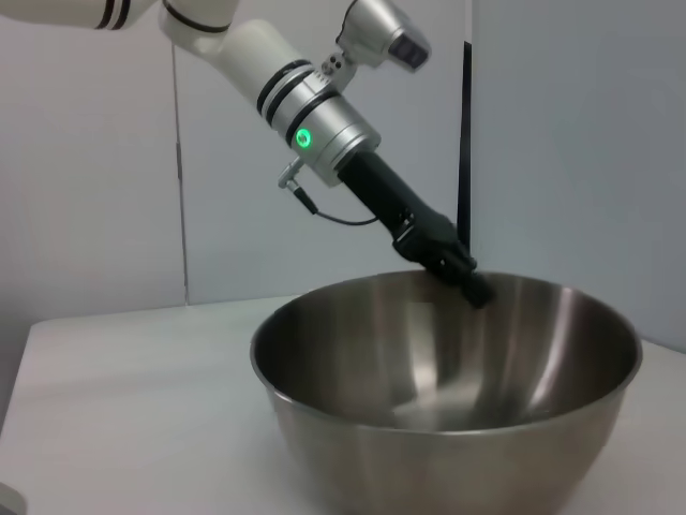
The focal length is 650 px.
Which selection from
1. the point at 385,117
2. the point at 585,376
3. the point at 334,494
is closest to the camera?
the point at 334,494

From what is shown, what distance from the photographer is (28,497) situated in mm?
391

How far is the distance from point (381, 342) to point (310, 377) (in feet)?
0.242

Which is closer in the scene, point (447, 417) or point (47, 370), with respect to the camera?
point (447, 417)

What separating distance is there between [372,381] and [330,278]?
41.8 centimetres

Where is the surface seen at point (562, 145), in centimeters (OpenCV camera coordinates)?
(25.5, -13.7, 78.6)

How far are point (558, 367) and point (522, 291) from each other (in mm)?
63

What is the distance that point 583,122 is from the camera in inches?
29.46

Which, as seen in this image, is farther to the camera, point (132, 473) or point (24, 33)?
point (24, 33)

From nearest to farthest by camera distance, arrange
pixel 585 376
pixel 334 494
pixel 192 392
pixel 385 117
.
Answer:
pixel 334 494 → pixel 585 376 → pixel 192 392 → pixel 385 117

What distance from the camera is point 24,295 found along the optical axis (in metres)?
0.774

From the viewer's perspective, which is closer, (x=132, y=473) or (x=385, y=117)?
(x=132, y=473)

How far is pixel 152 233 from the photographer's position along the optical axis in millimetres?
817

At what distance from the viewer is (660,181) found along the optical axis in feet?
2.163

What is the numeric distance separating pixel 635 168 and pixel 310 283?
44.0cm

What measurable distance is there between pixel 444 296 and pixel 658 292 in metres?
0.288

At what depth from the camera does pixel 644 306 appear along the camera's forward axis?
699 mm

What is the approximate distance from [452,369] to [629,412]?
145mm

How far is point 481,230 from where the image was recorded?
3.182ft

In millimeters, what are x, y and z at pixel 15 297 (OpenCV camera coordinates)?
(-394, 46, 771)

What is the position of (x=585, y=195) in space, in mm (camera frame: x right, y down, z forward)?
(274, -73, 759)

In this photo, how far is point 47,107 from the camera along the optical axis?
74.3 centimetres

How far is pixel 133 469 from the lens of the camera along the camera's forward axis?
42.6cm
